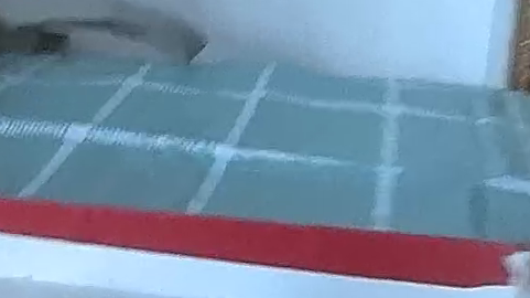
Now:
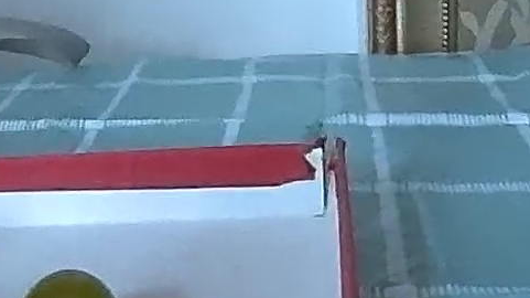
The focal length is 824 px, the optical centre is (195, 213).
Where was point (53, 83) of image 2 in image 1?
[168, 83]
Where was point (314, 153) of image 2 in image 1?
[517, 258]
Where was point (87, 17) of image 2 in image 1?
out of view
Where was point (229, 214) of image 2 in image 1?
out of view
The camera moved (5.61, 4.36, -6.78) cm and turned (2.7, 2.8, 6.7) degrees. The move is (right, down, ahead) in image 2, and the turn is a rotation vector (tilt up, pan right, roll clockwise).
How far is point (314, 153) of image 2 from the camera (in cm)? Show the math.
Same point in image 1: (517, 258)
Lens distortion: too large to triangulate
Estimated depth ≈ 36.7 cm
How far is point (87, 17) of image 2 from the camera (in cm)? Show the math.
Same point in image 1: out of view, so can't triangulate
Estimated depth ≈ 84.1 cm
